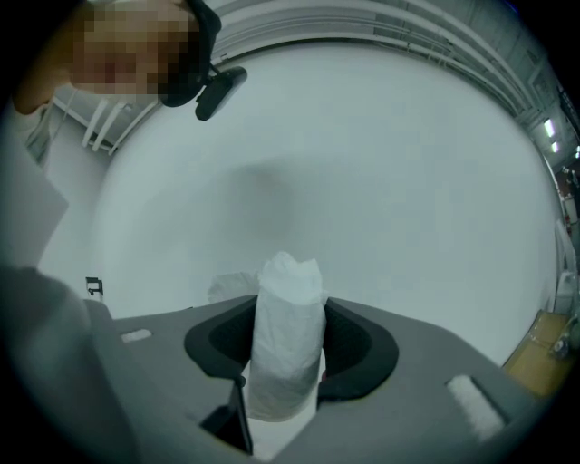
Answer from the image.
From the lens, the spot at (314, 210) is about 24cm away.
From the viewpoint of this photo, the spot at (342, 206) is 23cm away.
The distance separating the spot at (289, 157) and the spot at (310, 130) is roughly 10cm.
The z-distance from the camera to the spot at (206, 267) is 25cm.
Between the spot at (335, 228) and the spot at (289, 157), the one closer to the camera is the spot at (335, 228).
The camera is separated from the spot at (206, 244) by 26cm.
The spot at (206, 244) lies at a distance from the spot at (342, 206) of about 28cm.
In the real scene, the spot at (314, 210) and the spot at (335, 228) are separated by 5cm, point to point.
